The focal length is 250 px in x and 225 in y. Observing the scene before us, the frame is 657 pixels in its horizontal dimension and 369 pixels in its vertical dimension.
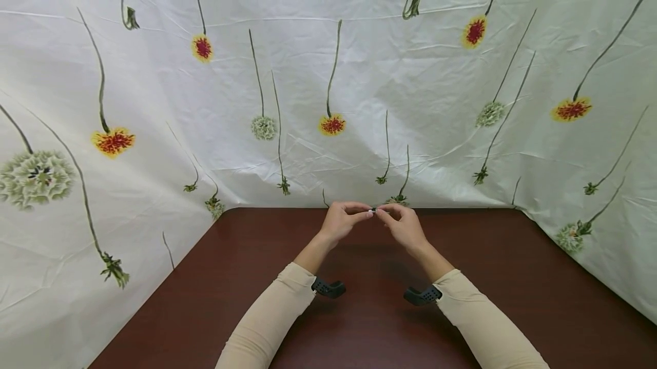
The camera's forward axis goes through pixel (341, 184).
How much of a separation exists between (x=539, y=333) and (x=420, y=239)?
0.23m

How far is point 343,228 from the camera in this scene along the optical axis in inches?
20.26

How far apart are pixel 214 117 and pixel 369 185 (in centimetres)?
49.0

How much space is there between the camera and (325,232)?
501mm

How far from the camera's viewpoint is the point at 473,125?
2.212 feet

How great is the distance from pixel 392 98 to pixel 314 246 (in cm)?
43.2

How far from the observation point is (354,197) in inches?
31.06

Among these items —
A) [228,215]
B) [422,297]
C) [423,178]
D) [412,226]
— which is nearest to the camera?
[422,297]

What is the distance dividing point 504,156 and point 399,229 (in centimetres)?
46.3

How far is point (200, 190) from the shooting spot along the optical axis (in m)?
0.73

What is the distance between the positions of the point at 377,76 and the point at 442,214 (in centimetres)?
58.9

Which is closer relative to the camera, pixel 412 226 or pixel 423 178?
pixel 412 226

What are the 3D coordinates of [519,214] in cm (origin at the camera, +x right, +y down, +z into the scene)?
(58.8, 11.1, 81.9)

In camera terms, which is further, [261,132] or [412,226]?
[261,132]

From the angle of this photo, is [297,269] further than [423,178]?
No

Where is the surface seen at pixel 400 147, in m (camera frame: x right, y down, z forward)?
(0.163, -0.115, 0.679)

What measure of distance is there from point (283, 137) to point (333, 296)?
0.47 meters

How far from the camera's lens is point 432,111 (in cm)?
62.7

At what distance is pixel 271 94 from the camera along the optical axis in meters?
0.63

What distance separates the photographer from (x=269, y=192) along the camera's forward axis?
0.81m

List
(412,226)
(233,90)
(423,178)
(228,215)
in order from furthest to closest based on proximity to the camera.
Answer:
1. (228,215)
2. (423,178)
3. (233,90)
4. (412,226)

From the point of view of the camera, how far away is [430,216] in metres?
0.90

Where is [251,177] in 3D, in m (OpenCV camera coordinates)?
(-0.281, -0.026, 0.778)
